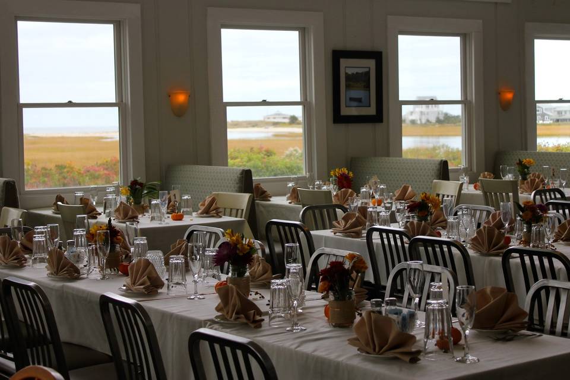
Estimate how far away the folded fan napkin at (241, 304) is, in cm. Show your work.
Edges: (217, 289), (261, 325)
Actual size ≈ 21.2 cm
Size in the image = √((261 - 217)² + (325 - 289)²) = 57 px
Focal length ≈ 780 px
Distance = focal length · actual size / size in the image = 780 · 21.2 / 57 = 290.1 cm
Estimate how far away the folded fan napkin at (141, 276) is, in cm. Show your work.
Edges: (123, 284), (164, 284)
Actual size ≈ 18.0 cm
Size in the image = 164 - 123 = 41 px
Distance = focal length · actual size / size in the image = 780 · 18.0 / 41 = 342.4 cm
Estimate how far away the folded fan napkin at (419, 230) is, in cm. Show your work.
Edges: (404, 229), (435, 228)
Actual size ≈ 19.2 cm
Size in the image = √((435 - 404)² + (229 - 228)²) = 31 px
Distance = focal length · actual size / size in the image = 780 · 19.2 / 31 = 483.1 cm
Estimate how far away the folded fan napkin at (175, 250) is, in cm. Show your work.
Edges: (185, 240), (185, 266)
Actual size ≈ 13.6 cm
Size in the image = 266 - 240 = 26 px
Distance = focal length · actual size / size in the image = 780 · 13.6 / 26 = 408.0 cm
